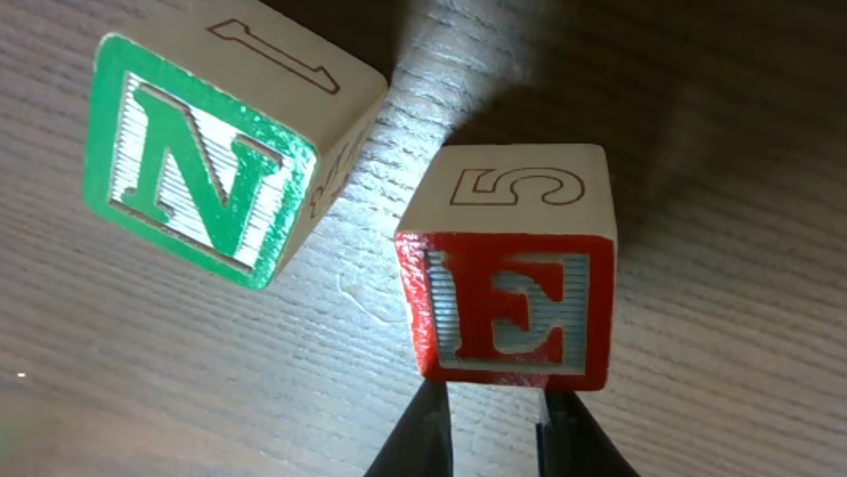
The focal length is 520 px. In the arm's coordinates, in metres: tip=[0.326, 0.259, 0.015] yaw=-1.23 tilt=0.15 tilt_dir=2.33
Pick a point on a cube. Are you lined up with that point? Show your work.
Cube: at (236, 104)
Going straight down, the gripper lands at: (493, 327)
Offset right in the image ~ -0.029 m
Offset up in the image ~ 0.058 m
Image right, in the arm's axes = (cos(yaw), sin(yaw)) = (cos(-1.23), sin(-1.23)) = (0.334, -0.942)
Image up, in the arm's axes = (-sin(yaw), cos(yaw)) = (0.942, 0.334)
Move = offset right * image right + offset up * image up = -0.029 * (0.334, -0.942) + 0.058 * (0.942, 0.334) = (0.045, 0.047) m
Target = tip + move = (0.326, 0.259) + (0.045, 0.047) = (0.371, 0.306) m
Length of the move = sqrt(0.045**2 + 0.047**2) = 0.065 m
Lined up (within 0.02 m)? 0.065 >= 0.02, so no
